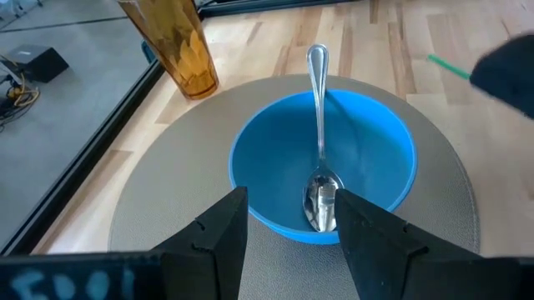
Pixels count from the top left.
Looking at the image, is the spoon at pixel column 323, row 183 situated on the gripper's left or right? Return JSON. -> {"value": "right"}
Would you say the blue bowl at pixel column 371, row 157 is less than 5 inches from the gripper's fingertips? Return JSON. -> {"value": false}
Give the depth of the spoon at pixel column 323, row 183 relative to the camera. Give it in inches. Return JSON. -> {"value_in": 10}
